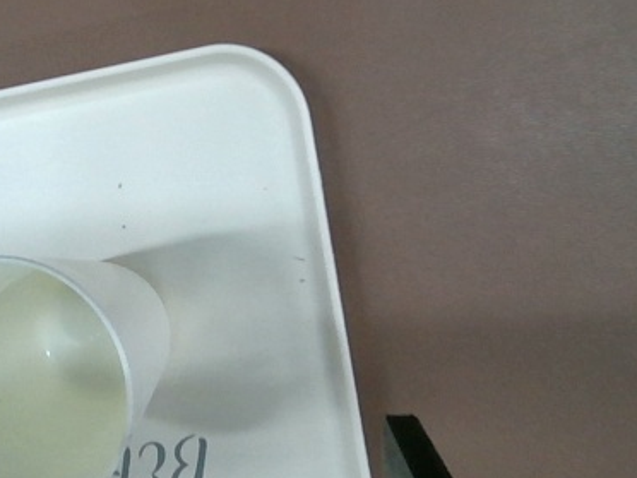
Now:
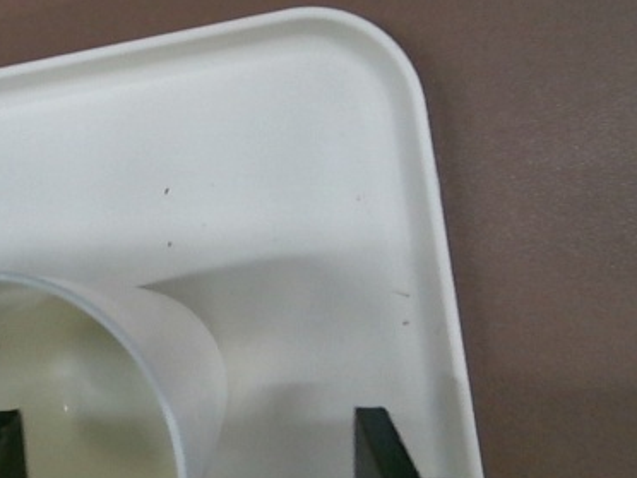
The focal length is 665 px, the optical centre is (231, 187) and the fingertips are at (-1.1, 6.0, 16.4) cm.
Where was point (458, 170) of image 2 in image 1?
[339, 164]
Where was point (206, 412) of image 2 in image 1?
[154, 354]
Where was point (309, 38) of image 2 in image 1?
[224, 66]
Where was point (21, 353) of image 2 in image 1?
[13, 313]
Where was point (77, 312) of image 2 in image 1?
[56, 281]
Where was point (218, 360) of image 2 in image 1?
[163, 314]
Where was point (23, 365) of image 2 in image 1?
[15, 322]
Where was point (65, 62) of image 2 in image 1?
[34, 88]
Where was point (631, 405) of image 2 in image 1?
[462, 334]
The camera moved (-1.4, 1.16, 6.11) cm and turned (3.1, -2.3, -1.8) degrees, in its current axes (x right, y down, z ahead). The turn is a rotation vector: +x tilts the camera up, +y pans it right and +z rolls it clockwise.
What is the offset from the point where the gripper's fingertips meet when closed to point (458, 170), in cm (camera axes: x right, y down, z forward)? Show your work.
Match in image 1: (339, 164)
Lens distortion: small
With the camera's turn undone = (339, 164) rotated by (-3.1, 2.3, 1.8) degrees = (367, 204)
Parallax in x = 367 - 458 = -91 px
Pixels from centre = 367 - 231 = 136 px
Depth = (focal length × move right - pixels from centre × move ahead) / parallax = (665 × (-1.4) - 136 × 6.11) / (-91) = (-931 - 830.96) / (-91) = -1761.96 / (-91) = 19.4 cm
Right of the camera = (x - centre x) × depth / focal length = (458 - 231) × 19.4 / 665 = 6.6 cm
Down from the camera = (y - centre y) × depth / focal length = (170 - 187) × 19.4 / 665 = -0.5 cm
From the fingertips = (right, down, depth) - fingertips = (6.6, -0.5, 19.4) - (-1.1, 6.0, 16.4) = (7.7, -6.5, 3.0) cm
Between the fingers? no
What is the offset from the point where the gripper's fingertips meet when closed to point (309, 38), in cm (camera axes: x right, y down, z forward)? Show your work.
Match in image 1: (224, 66)
Lens distortion: small
With the camera's turn undone = (224, 66) rotated by (-3.1, 2.3, 1.8) degrees = (254, 103)
Parallax in y = 103 - 38 = 65 px
Pixels from centre = 103 - 187 = -84 px
Depth = (focal length × move down - pixels from centre × move ahead) / parallax = (665 × 1.16 - (-84) × 6.11) / 65 = (771.4 - (-513.24)) / 65 = 1284.64 / 65 = 19.8 cm
Right of the camera = (x - centre x) × depth / focal length = (309 - 231) × 19.8 / 665 = 2.3 cm
Down from the camera = (y - centre y) × depth / focal length = (38 - 187) × 19.8 / 665 = -4.4 cm
From the fingertips = (right, down, depth) - fingertips = (2.3, -4.4, 19.8) - (-1.1, 6.0, 16.4) = (3.4, -10.4, 3.4) cm
Between the fingers? no
